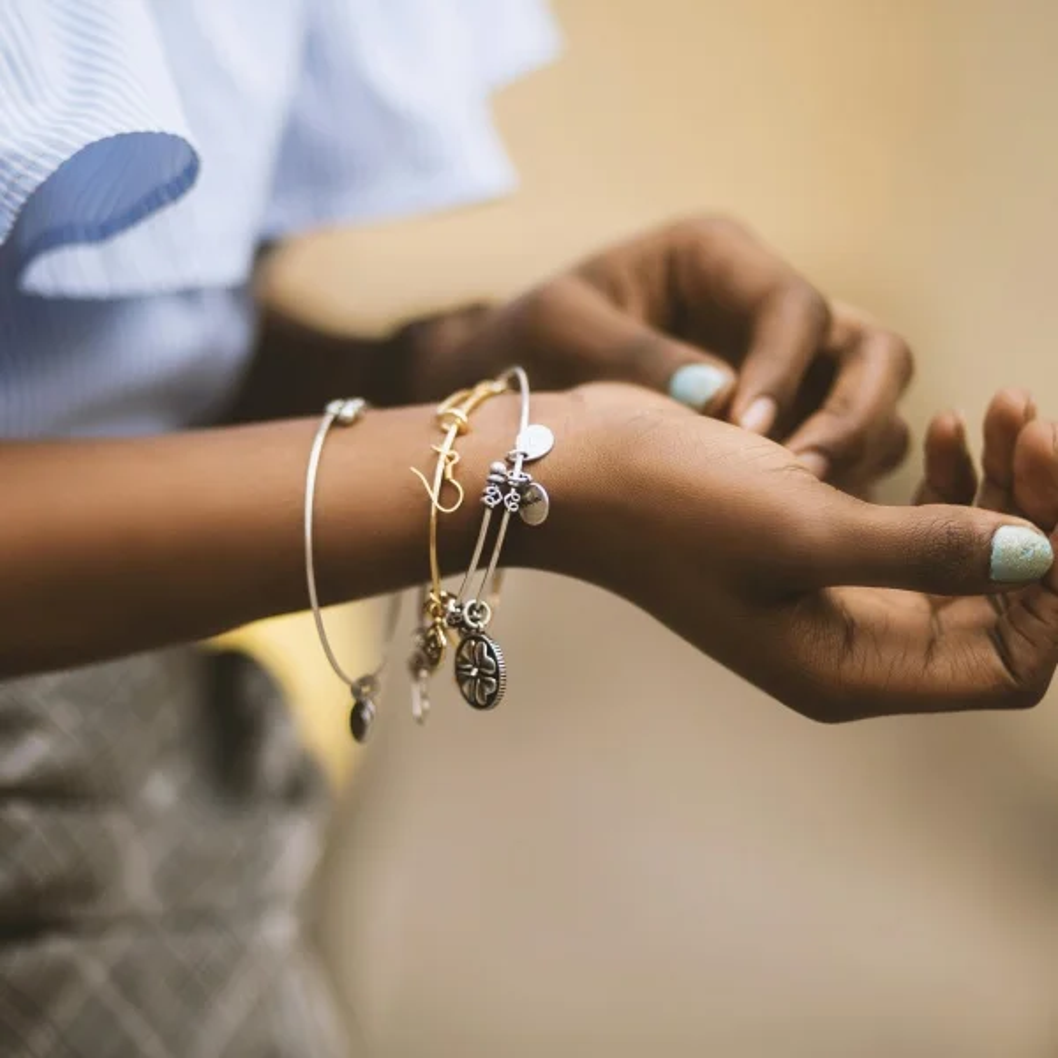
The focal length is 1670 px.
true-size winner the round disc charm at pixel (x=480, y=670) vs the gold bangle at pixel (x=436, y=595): the gold bangle
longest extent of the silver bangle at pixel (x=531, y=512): 7.4 cm
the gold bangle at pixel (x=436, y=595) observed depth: 38.4 cm
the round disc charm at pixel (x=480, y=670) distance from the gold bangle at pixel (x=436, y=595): 2.3 cm
